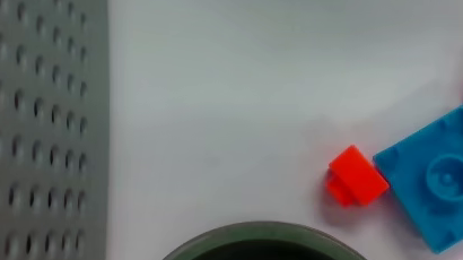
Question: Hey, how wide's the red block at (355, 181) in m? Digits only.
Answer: 0.015

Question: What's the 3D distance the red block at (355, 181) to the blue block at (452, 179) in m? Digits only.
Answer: 0.027

